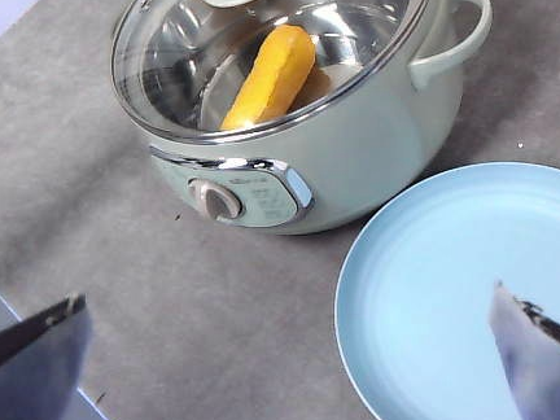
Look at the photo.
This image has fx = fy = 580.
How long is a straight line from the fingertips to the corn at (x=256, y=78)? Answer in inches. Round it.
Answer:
13
